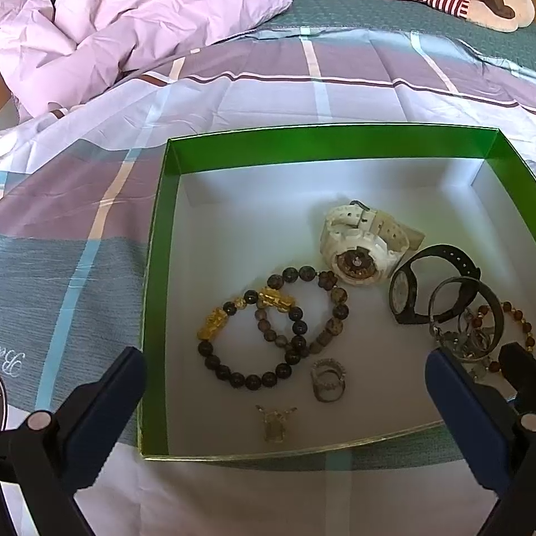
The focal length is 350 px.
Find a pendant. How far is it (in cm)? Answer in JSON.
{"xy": [276, 419], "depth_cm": 18.7}
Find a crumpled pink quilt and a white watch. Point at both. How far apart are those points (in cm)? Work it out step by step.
Crumpled pink quilt: pixel (139, 8), depth ≈ 39.8 cm
White watch: pixel (357, 243), depth ≈ 21.4 cm
Difference in the image plane ≈ 45.8 cm
Depth difference = 39.8 - 21.4 = 18.4 cm
Distance = sqrt(difference in the image plane^2 + depth difference^2) = sqrt(45.8^2 + 18.4^2) = 49.4 cm
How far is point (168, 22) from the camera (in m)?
0.41
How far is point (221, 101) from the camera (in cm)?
37.8
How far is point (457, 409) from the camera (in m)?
0.08
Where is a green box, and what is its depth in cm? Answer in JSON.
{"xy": [335, 142], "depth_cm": 24.5}
